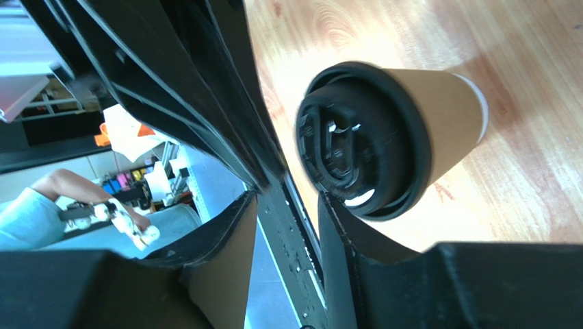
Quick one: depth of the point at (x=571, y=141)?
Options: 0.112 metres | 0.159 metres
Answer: 0.159 metres
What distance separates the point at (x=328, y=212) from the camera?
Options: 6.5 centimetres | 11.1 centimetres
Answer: 11.1 centimetres
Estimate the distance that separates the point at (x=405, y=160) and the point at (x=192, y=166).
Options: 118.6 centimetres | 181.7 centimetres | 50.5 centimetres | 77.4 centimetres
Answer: 77.4 centimetres
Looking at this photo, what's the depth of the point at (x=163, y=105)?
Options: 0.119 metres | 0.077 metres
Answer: 0.119 metres
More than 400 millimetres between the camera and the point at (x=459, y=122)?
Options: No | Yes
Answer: No
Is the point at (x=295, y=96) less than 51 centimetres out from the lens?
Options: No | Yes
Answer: Yes
